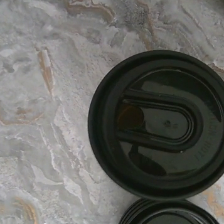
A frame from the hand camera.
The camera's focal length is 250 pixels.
Input: Calculate the tool-frame translation, excluding approach, that aligns the gripper with the round black plastic lid at pixel [163, 124]. Use a full sentence.
Output: To center the round black plastic lid at pixel [163, 124] on the tool axis, the gripper moves 3.0 centimetres right and 1.4 centimetres up.
Input: how far is the round black plastic lid at pixel [163, 124] in front of gripper along the direction its pointing
Use a full sentence.
Output: The approach depth from the fingertips to the round black plastic lid at pixel [163, 124] is about 5.4 centimetres.
